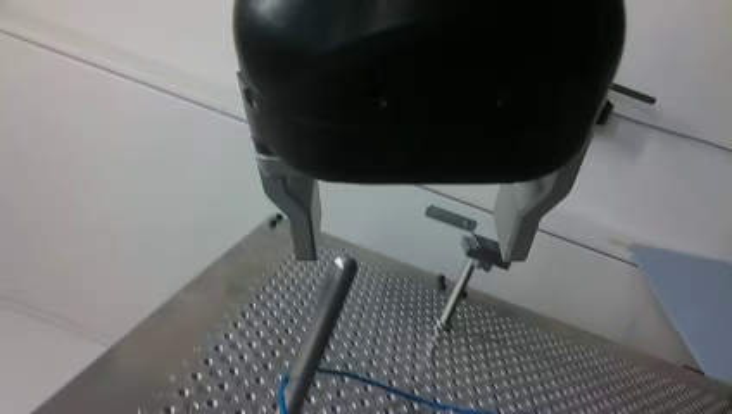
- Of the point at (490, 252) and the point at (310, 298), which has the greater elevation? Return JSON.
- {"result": "point at (490, 252)"}
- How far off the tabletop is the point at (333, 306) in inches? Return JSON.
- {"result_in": 5.1}
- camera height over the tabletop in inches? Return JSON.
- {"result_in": 9.1}
